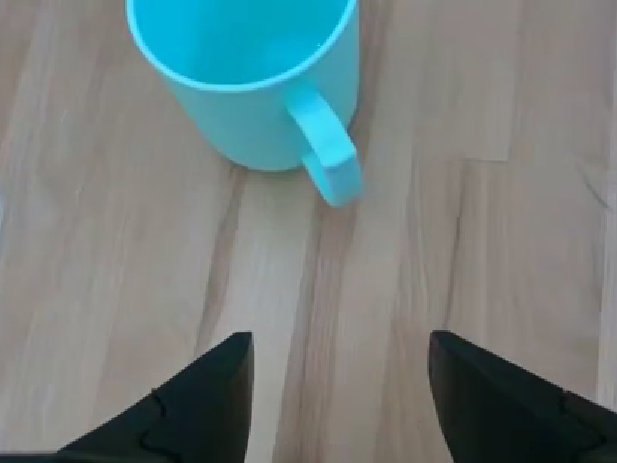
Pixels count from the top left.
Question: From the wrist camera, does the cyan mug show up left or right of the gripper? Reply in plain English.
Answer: It's left for the cyan mug.

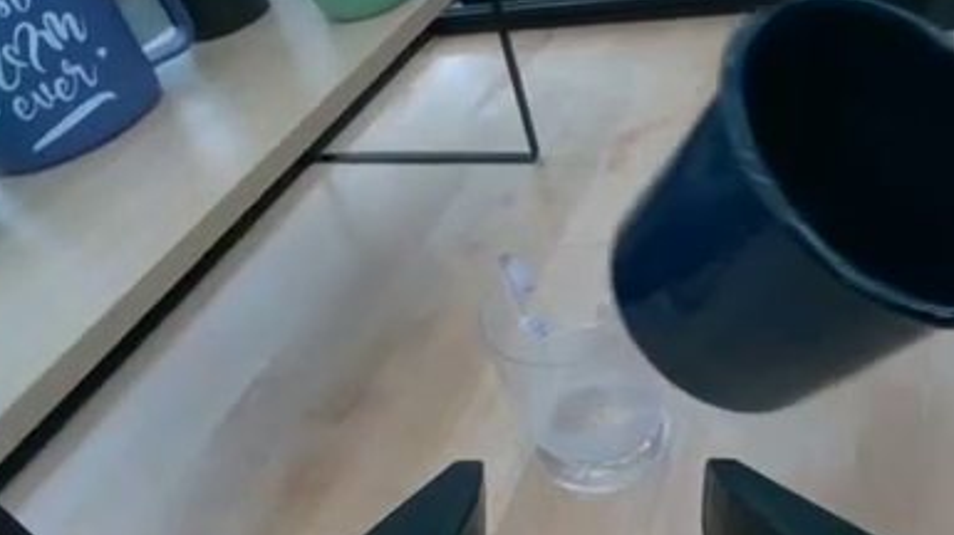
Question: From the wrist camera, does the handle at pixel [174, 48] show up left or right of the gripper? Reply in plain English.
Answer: It's left for the handle at pixel [174, 48].

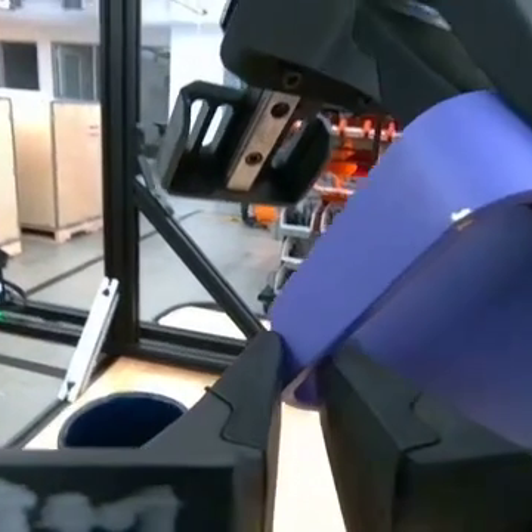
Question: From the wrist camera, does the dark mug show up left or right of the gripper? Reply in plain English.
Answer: It's left for the dark mug.

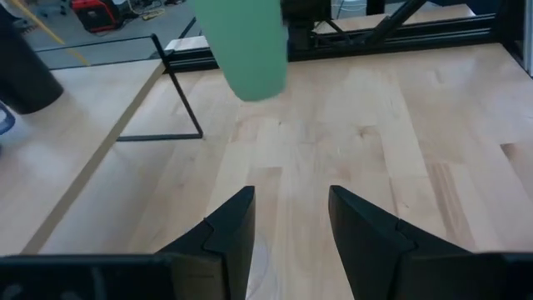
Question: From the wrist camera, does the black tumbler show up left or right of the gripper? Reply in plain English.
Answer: It's left for the black tumbler.

